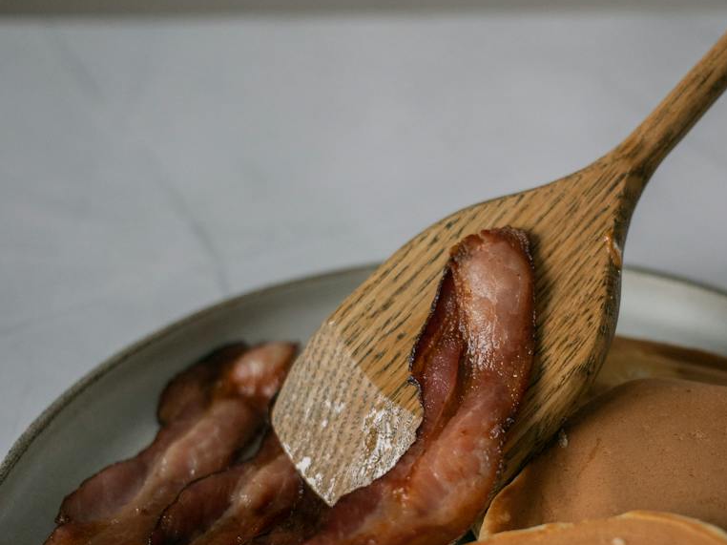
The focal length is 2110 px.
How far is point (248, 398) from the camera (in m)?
0.513
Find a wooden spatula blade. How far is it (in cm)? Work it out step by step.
Location: (392, 311)
Opposite edges: (286, 449), (630, 208)
Span in the image = √((630 − 286)² + (449 − 208)²) = 420 px
Physical span ≈ 9.6 cm
Distance = focal length × physical span ÷ span in the image = 2110 × 9.6 ÷ 420 = 48.2 cm
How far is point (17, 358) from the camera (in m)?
0.550
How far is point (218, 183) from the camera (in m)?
0.638
